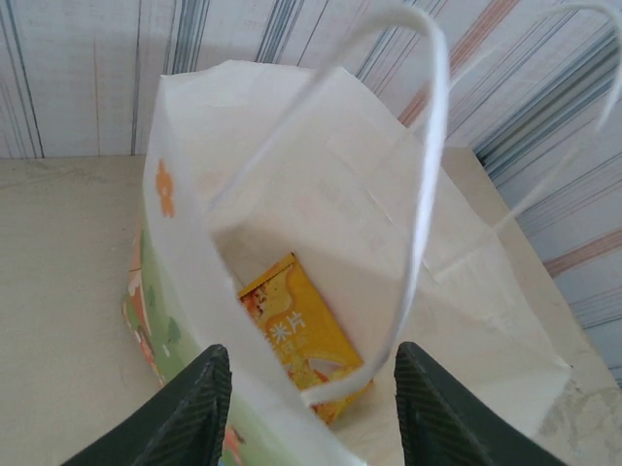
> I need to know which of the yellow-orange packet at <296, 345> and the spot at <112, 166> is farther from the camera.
The spot at <112, 166>.
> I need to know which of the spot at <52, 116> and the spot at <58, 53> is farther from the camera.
The spot at <52, 116>.
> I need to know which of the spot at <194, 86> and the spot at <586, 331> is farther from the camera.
The spot at <586, 331>.
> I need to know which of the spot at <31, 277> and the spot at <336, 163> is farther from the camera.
The spot at <31, 277>.
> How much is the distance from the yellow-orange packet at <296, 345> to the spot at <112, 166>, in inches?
11.3 inches.
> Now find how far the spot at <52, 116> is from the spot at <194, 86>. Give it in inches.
10.4 inches.
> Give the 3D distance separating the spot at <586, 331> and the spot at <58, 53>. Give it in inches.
34.4 inches.
